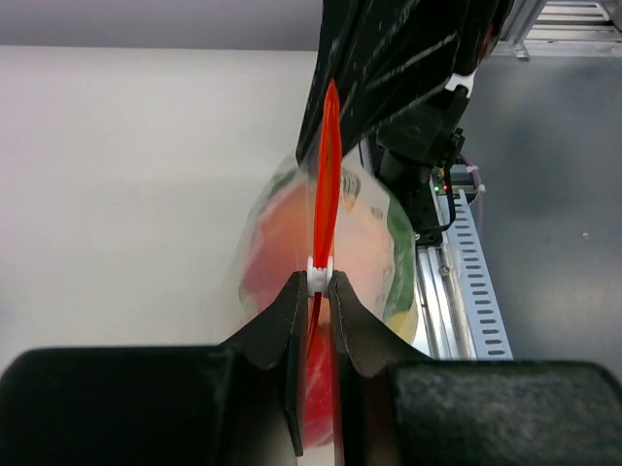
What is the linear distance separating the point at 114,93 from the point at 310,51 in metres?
0.305

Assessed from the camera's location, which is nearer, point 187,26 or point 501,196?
point 501,196

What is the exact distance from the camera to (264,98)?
0.552 m

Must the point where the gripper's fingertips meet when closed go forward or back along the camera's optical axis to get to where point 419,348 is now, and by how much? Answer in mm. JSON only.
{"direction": "forward", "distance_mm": 247}

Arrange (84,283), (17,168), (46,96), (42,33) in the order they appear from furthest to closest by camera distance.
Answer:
1. (42,33)
2. (46,96)
3. (17,168)
4. (84,283)

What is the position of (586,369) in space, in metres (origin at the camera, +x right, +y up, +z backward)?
(0.024, -0.012, -0.033)

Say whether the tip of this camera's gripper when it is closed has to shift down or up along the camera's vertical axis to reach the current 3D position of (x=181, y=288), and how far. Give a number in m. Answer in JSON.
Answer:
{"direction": "down", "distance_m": 0.040}

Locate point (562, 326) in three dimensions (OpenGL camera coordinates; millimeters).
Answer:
(274, -103, -417)

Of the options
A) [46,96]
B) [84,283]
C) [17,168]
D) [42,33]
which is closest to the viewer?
[84,283]

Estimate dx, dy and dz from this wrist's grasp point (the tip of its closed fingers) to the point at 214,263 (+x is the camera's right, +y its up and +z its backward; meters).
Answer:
(-0.115, -0.014, -0.275)

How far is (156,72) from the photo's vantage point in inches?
22.14

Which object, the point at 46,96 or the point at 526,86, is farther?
the point at 526,86

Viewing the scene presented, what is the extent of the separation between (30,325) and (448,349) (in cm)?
42.9

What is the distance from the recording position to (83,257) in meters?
0.416

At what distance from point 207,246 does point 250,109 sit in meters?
0.221

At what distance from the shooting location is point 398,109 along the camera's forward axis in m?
0.164

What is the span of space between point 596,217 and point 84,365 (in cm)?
59.8

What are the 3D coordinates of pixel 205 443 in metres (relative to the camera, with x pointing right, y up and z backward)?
(-0.010, -0.019, -0.034)

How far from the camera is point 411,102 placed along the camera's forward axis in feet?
0.542

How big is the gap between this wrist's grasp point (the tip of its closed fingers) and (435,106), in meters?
0.281

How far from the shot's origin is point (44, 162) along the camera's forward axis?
472 mm

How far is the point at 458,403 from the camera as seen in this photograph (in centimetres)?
3.1

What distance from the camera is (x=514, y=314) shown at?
0.420m

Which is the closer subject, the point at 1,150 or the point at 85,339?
the point at 85,339

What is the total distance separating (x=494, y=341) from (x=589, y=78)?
51.1cm

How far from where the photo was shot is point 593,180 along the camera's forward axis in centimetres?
52.0

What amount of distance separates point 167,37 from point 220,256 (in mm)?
398
